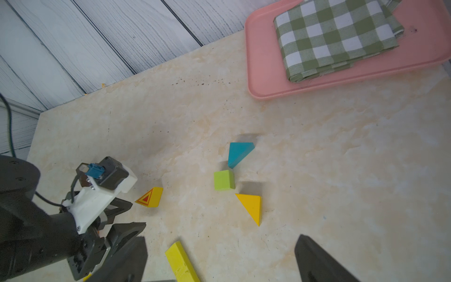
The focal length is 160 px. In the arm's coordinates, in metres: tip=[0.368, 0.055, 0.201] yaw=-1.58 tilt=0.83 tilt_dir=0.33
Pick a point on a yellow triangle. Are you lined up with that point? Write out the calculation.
Yellow triangle: pixel (251, 201)
Going straight down, the gripper lands at: (259, 218)
Gap right in the picture ≈ -0.010 m
Gap up in the picture ≈ 0.024 m
Picture right, in the arm's axes = (cos(yaw), sin(yaw)) = (cos(-1.58), sin(-1.58)) = (-0.009, -1.000)
Picture up, in the arm's axes = (-sin(yaw), cos(yaw)) = (1.000, -0.009)
Move = gap right · picture right + gap up · picture up = -0.010 · (-0.009, -1.000) + 0.024 · (1.000, -0.009) = (0.024, 0.010) m
Goal = tip + move = (0.368, 0.055) + (0.024, 0.010) = (0.392, 0.065) m
Distance to move = √(0.024² + 0.010²) = 0.026 m
Lined up (within 0.02 m)? 0.026 ≥ 0.02, so no
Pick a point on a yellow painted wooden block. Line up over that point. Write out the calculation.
Yellow painted wooden block: pixel (149, 200)
Going straight down, the gripper lands at: (259, 218)
Gap right in the picture ≈ -0.215 m
Gap up in the picture ≈ 0.025 m
Picture right, in the arm's axes = (cos(yaw), sin(yaw)) = (cos(-1.58), sin(-1.58)) = (-0.009, -1.000)
Picture up, in the arm's axes = (-sin(yaw), cos(yaw)) = (1.000, -0.009)
Move = gap right · picture right + gap up · picture up = -0.215 · (-0.009, -1.000) + 0.025 · (1.000, -0.009) = (0.027, 0.215) m
Goal = tip + move = (0.368, 0.055) + (0.027, 0.215) = (0.395, 0.270) m
Distance to move = √(0.027² + 0.215²) = 0.217 m
Lined up already (within 0.02 m)? 0.217 ≥ 0.02, so no
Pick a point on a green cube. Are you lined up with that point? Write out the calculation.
Green cube: pixel (224, 179)
Going straight down, the gripper lands at: (259, 218)
Gap right in the picture ≈ -0.055 m
Gap up in the picture ≈ 0.057 m
Picture right, in the arm's axes = (cos(yaw), sin(yaw)) = (cos(-1.58), sin(-1.58)) = (-0.009, -1.000)
Picture up, in the arm's axes = (-sin(yaw), cos(yaw)) = (1.000, -0.009)
Move = gap right · picture right + gap up · picture up = -0.055 · (-0.009, -1.000) + 0.057 · (1.000, -0.009) = (0.057, 0.054) m
Goal = tip + move = (0.368, 0.055) + (0.057, 0.054) = (0.425, 0.109) m
Distance to move = √(0.057² + 0.054²) = 0.079 m
Lined up (within 0.02 m)? 0.079 ≥ 0.02, so no
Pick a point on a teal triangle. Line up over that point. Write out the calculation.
Teal triangle: pixel (240, 149)
Going straight down, the gripper lands at: (259, 218)
Gap right in the picture ≈ -0.026 m
Gap up in the picture ≈ 0.104 m
Picture right, in the arm's axes = (cos(yaw), sin(yaw)) = (cos(-1.58), sin(-1.58)) = (-0.009, -1.000)
Picture up, in the arm's axes = (-sin(yaw), cos(yaw)) = (1.000, -0.009)
Move = gap right · picture right + gap up · picture up = -0.026 · (-0.009, -1.000) + 0.104 · (1.000, -0.009) = (0.104, 0.025) m
Goal = tip + move = (0.368, 0.055) + (0.104, 0.025) = (0.472, 0.080) m
Distance to move = √(0.104² + 0.025²) = 0.107 m
Lined up already (within 0.02 m)? 0.107 ≥ 0.02, so no
